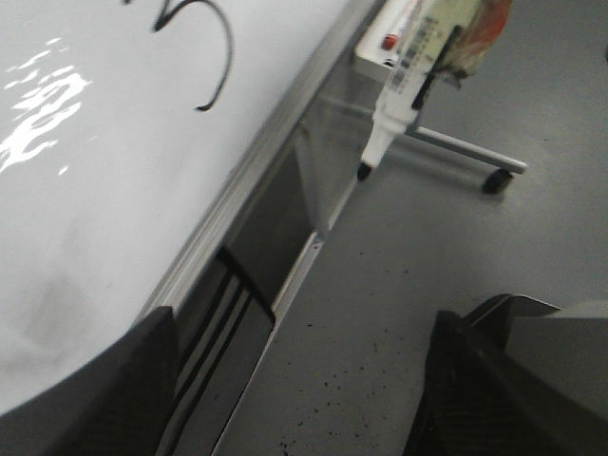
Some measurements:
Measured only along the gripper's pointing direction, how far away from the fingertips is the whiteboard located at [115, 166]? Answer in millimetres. 140 mm
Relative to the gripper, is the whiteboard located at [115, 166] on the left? Yes
